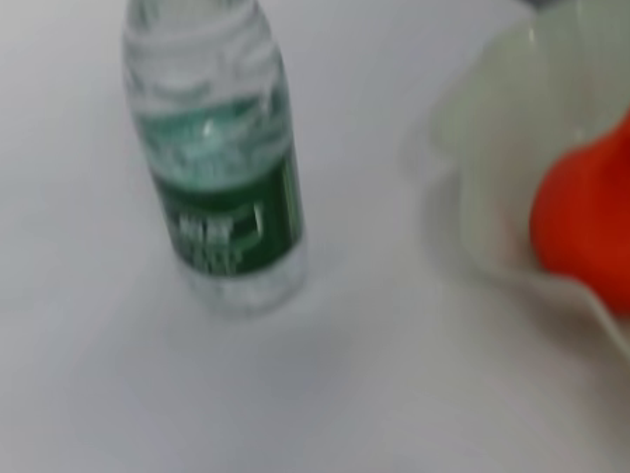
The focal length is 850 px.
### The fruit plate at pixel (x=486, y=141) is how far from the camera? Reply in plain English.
0.385 metres.

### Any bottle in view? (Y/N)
Y.

